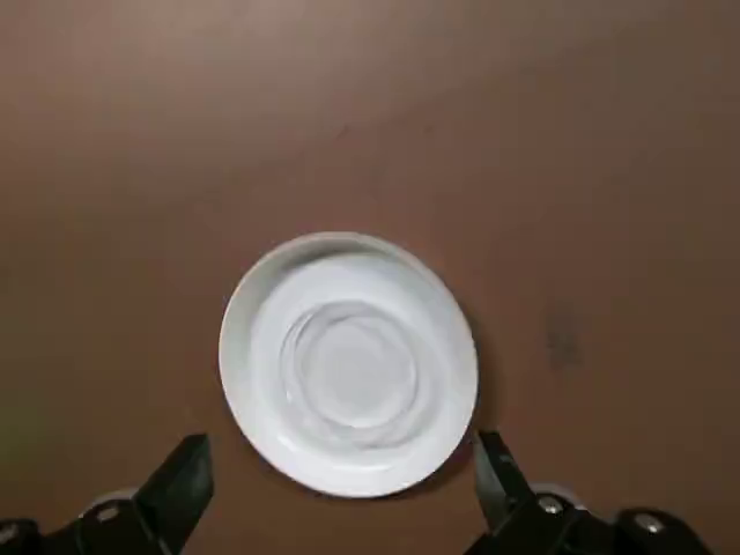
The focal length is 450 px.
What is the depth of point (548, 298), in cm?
28.5
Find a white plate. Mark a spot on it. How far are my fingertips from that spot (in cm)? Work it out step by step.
Where the fingertips would meet: pixel (346, 436), depth ≈ 15.6 cm
White plate: pixel (348, 363), depth ≈ 32.2 cm
Forward = object depth − fingertip depth = 32.2 − 15.6 = 16.6 cm
Right of the fingertips ≈ -0.8 cm
Down from the fingertips ≈ 0.6 cm
Distance = √(forward² + right² + down²) = √(16.6² + (-0.8)² + 0.6²) = 16.6 cm
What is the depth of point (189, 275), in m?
0.351
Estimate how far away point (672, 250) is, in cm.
26.3
